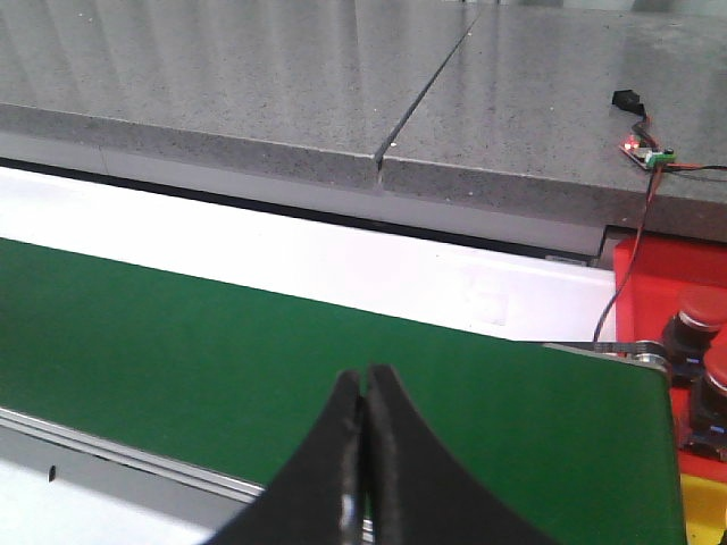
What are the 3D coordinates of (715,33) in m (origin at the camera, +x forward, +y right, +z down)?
(0.852, 0.538, -0.342)

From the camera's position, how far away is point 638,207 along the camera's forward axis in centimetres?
49.4

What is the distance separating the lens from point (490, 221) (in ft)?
1.873

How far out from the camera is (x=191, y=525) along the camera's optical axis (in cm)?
36.2

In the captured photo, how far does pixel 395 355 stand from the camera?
37.4 cm

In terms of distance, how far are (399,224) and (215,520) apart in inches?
13.78

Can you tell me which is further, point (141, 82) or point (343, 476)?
point (141, 82)

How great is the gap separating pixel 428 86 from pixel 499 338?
16.26 inches

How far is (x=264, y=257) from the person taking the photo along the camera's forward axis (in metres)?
0.587

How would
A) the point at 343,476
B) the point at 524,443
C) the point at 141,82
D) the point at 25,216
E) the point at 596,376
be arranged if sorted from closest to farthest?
the point at 343,476 < the point at 524,443 < the point at 596,376 < the point at 25,216 < the point at 141,82

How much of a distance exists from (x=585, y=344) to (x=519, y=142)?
0.816 feet

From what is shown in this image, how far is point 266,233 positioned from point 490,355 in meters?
0.330

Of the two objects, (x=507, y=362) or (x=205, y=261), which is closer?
(x=507, y=362)

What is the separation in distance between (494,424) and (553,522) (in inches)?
2.42

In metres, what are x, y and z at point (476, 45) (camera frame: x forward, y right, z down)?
(0.820, 0.170, -0.311)

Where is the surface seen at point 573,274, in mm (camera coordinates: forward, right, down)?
(551, 209, 15)

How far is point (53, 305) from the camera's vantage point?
1.409ft

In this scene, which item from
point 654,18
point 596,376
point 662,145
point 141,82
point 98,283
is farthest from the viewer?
point 654,18

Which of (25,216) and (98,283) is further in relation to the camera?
(25,216)

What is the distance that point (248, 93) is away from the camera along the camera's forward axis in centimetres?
68.8

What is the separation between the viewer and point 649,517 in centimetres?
28.4

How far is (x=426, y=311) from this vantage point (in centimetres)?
51.5

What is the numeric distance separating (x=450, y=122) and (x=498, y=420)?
36.9 cm
